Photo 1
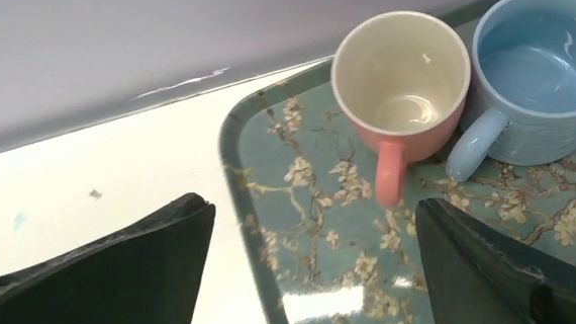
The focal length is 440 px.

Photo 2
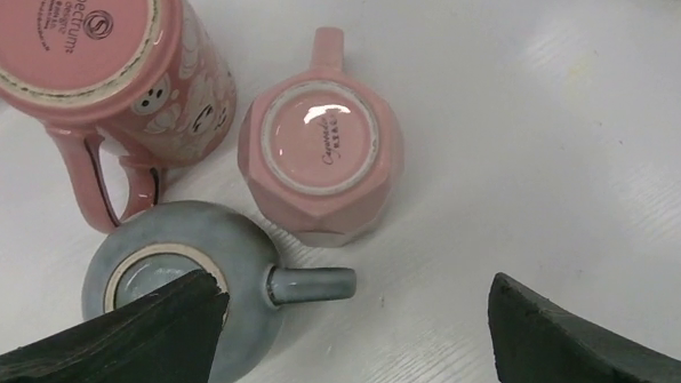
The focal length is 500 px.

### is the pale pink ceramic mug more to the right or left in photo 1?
Right

